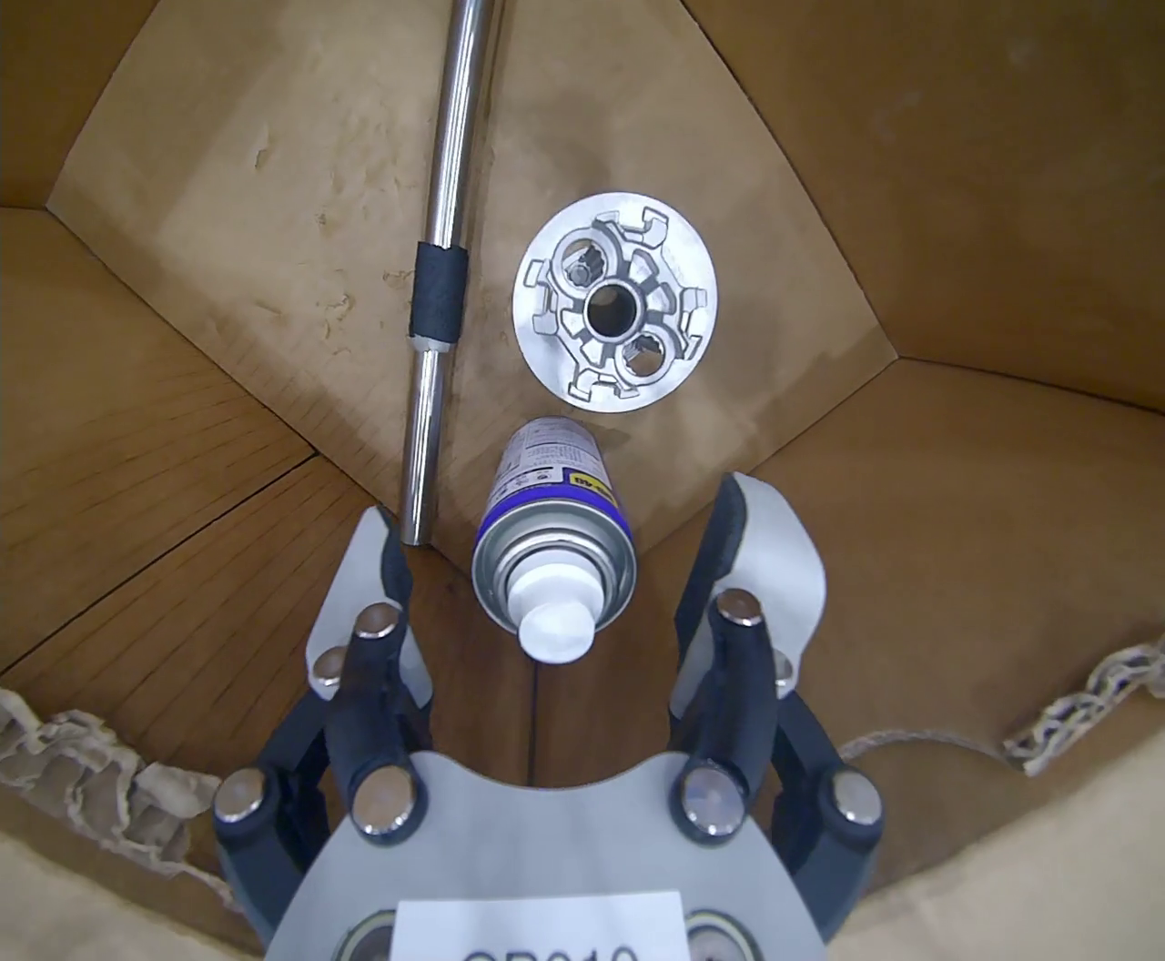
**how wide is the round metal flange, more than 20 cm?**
No

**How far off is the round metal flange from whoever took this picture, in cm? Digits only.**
19.4

